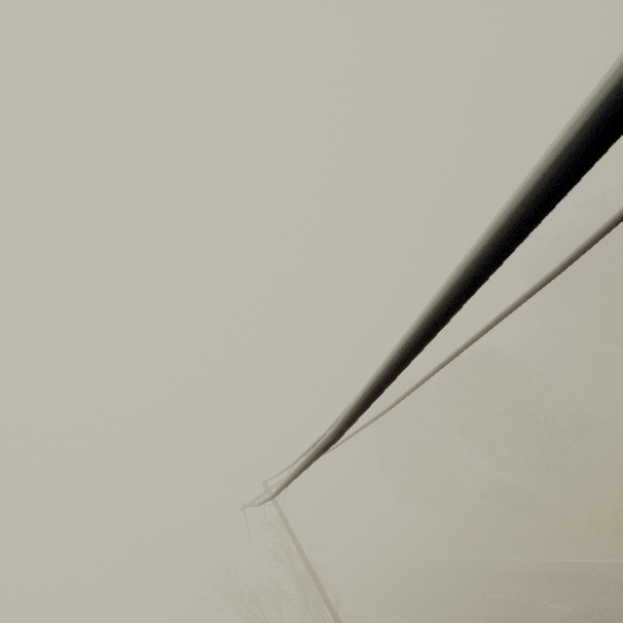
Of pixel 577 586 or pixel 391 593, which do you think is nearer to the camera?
pixel 577 586

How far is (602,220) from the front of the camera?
30.5 metres

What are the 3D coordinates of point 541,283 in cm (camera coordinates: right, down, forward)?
(220, -27, 298)

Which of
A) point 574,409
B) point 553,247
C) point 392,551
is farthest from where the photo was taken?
point 392,551

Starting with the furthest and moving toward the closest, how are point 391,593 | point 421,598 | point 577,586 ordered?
point 391,593 > point 421,598 > point 577,586

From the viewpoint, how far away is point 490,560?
23.8 meters

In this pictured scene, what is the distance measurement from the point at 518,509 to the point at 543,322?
27311mm

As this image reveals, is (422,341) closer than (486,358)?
Yes

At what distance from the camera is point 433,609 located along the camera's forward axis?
73.4 feet

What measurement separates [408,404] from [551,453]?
52.1 feet

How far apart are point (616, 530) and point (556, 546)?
159 inches

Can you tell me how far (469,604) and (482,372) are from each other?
18902mm

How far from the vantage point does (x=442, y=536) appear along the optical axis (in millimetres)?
34562

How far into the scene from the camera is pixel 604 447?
29.0m

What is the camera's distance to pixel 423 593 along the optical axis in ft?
83.4

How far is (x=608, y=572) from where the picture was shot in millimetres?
15469

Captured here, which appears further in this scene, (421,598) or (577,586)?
(421,598)

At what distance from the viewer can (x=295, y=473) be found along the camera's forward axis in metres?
2.92
